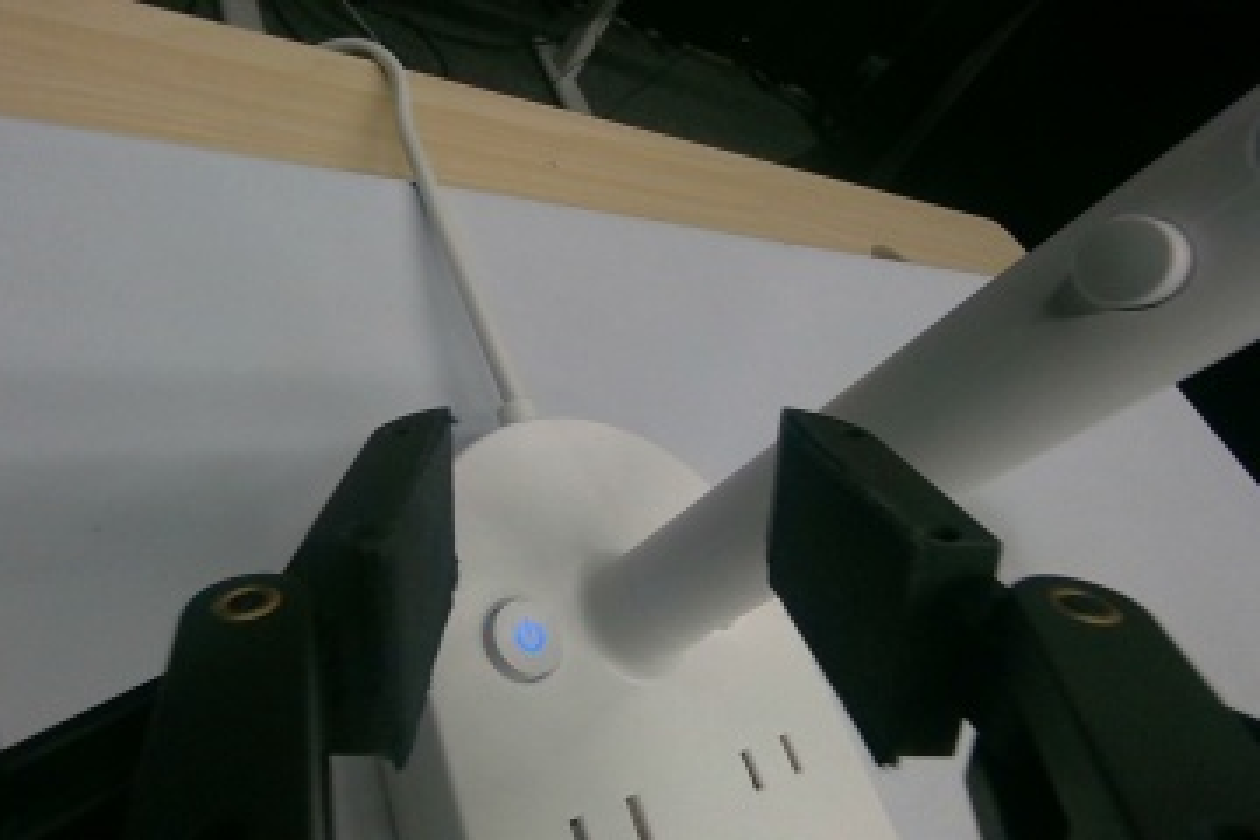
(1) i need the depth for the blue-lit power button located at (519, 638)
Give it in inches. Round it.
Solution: I'd say 6 inches.
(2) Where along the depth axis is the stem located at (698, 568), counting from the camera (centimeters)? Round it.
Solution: About 13 centimeters.
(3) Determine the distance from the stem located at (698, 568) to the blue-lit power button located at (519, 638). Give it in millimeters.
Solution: Somewhere around 36 millimeters.
